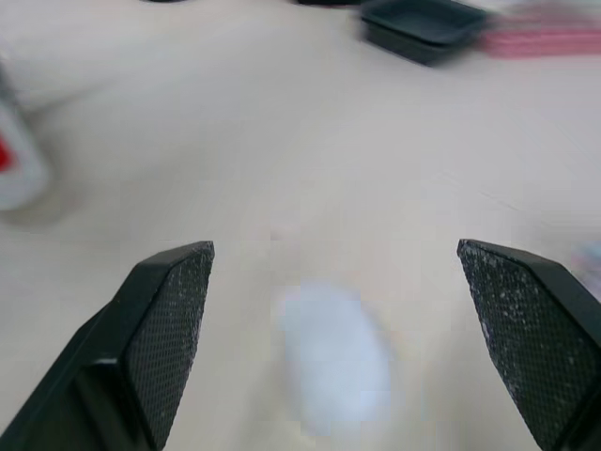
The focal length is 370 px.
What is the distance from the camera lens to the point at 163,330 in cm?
6.8

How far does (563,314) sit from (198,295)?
3.02 inches

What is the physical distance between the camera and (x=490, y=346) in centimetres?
8.7

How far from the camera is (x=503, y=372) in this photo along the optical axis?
0.265 ft

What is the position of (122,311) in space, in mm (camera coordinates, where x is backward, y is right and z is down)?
(-62, -31, 15)

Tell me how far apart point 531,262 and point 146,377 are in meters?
0.08

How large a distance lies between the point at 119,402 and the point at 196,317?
0.03 metres

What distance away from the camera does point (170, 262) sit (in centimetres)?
7.5

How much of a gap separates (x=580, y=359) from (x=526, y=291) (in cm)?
1.6

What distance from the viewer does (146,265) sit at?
0.240ft

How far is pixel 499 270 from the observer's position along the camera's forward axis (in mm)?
83

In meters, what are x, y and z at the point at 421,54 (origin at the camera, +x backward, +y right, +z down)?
(-0.361, 0.118, -0.171)

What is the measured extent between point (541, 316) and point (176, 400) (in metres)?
0.07

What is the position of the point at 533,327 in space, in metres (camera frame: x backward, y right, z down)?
(-0.070, 0.045, 0.020)

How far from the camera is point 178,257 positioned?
0.08 m

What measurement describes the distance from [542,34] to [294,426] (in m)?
0.46

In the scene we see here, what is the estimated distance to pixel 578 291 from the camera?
2.63 inches

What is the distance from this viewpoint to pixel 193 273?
3.44 inches
